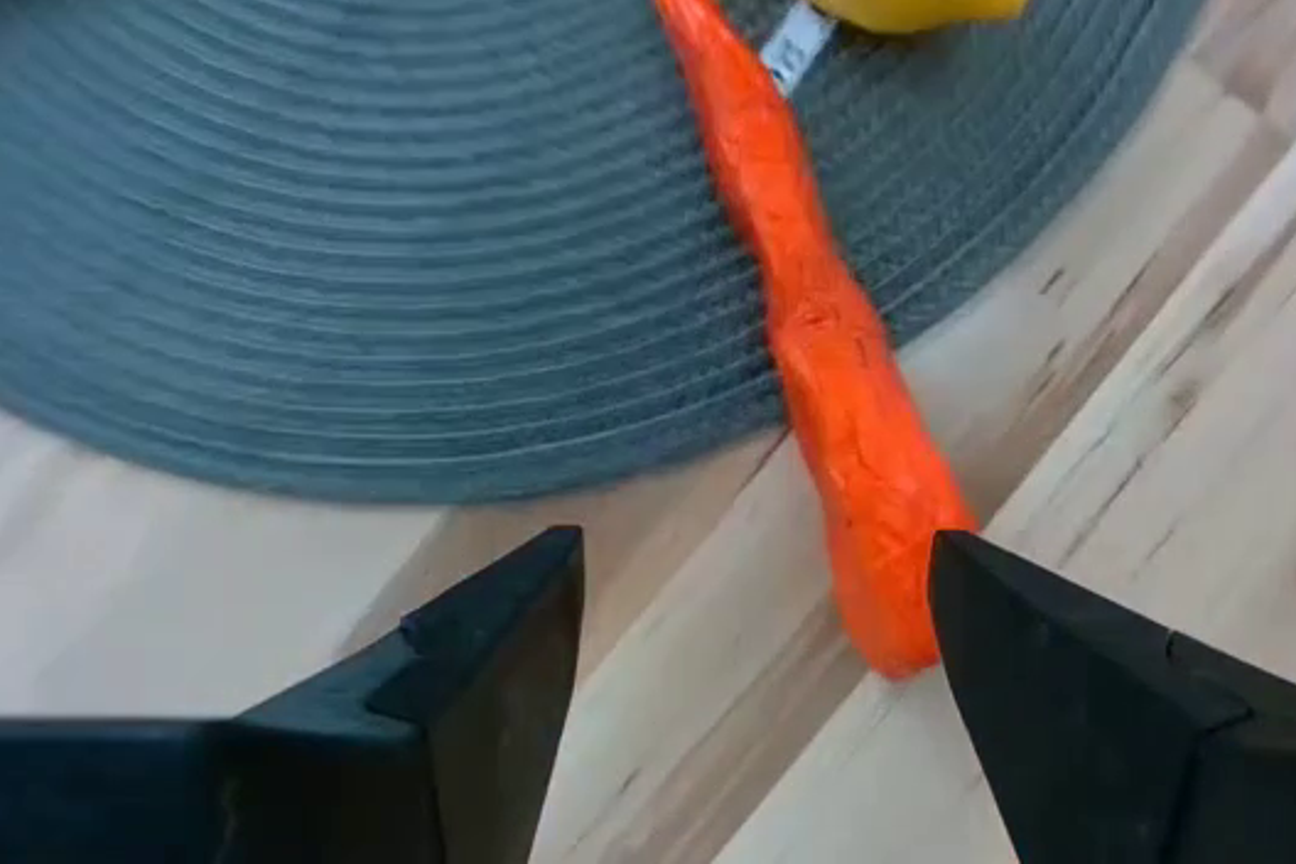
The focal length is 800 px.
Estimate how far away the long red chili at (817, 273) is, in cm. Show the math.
Physical size ≈ 12.4 cm
Edges: (750, 49), (935, 660)
Size in pixels = √((935 − 750)² + (660 − 49)²) = 638 px
Distance = focal length × physical size ÷ size in pixels = 800 × 12.4 ÷ 638 = 15.5 cm
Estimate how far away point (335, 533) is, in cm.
16.1
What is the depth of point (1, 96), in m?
0.161
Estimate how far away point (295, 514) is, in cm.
16.1
